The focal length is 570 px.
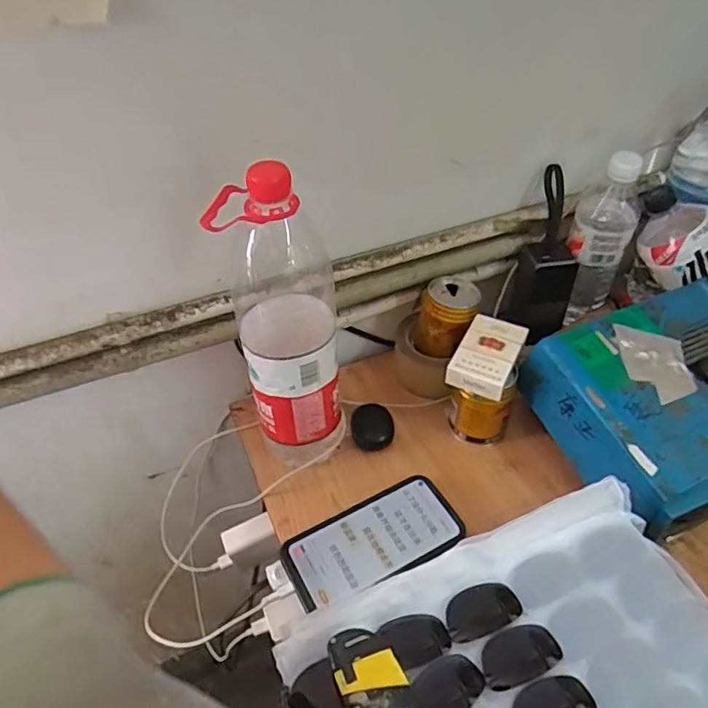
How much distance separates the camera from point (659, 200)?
2.057 ft

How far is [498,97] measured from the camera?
57.7cm

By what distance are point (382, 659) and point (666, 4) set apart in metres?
0.660

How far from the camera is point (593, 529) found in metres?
0.449

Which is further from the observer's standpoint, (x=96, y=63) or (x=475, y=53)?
(x=475, y=53)

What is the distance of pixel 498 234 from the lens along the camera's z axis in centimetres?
68.5

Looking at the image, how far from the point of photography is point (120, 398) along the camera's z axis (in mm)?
605

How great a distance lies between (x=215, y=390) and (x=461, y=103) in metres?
0.412

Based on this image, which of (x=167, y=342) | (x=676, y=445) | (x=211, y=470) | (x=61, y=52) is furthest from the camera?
(x=211, y=470)

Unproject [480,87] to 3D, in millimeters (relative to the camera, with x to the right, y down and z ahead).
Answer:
(123, -260, 556)

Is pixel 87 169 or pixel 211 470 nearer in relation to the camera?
pixel 87 169

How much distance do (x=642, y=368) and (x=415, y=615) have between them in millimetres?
324

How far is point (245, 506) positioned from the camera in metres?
0.617

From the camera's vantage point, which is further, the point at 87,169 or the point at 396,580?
the point at 87,169

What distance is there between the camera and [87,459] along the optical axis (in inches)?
26.10

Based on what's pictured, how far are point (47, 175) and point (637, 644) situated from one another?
0.595 meters

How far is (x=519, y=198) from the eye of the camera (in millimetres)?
701

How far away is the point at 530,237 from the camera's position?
69.7 centimetres

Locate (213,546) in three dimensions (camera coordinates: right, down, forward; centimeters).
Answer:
(-15.5, 21.2, 62.8)

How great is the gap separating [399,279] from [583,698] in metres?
0.432

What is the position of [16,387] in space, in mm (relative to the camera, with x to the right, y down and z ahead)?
(-314, 31, 532)

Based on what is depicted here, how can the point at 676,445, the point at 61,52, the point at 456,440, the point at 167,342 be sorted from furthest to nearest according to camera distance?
the point at 456,440, the point at 167,342, the point at 676,445, the point at 61,52

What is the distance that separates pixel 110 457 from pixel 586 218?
621 mm
